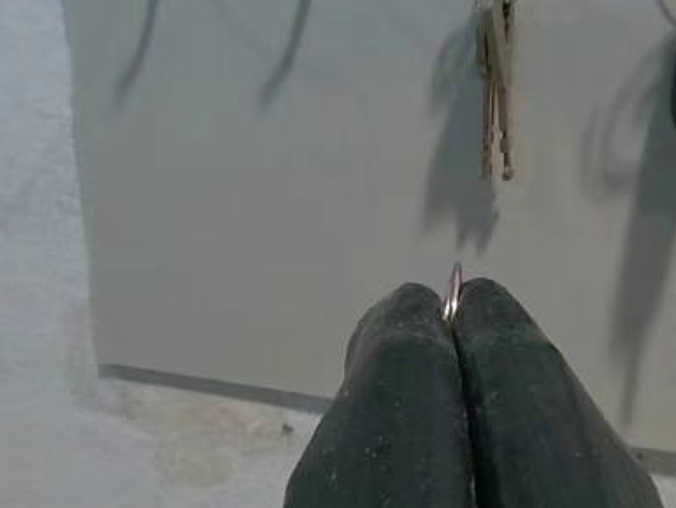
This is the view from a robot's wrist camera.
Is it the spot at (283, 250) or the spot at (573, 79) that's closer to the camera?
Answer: spot at (573, 79)
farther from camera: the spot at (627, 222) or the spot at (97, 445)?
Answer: spot at (97, 445)
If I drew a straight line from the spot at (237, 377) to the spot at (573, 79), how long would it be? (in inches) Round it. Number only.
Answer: 7
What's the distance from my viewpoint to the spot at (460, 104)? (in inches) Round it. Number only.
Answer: 9
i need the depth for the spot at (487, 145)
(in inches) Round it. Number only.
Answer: 9
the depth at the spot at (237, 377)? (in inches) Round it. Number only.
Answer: 11
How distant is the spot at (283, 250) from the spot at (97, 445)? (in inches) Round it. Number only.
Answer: 6
